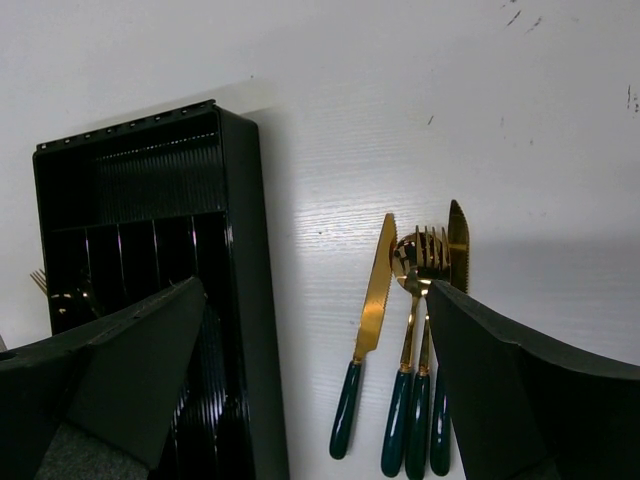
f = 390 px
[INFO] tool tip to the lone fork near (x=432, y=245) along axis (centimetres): 8.8
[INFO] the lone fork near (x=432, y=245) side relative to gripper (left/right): right
